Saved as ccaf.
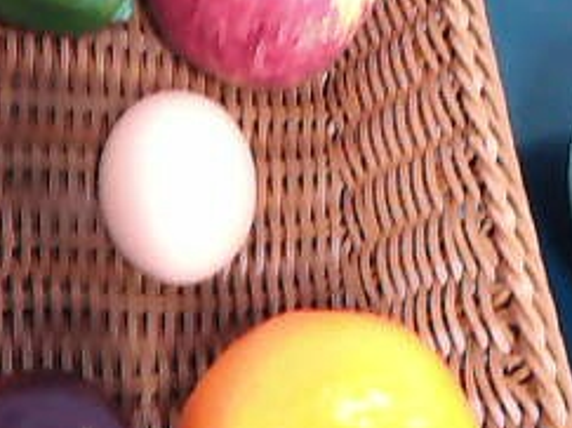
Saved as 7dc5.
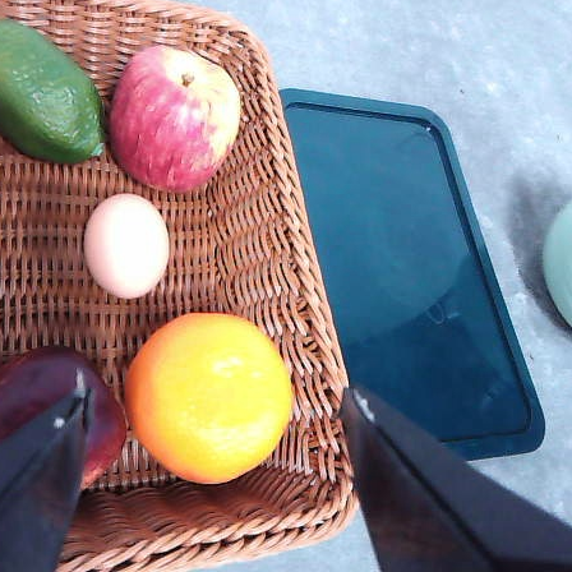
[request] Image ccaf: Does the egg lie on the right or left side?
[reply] left
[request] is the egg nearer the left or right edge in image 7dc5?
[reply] left
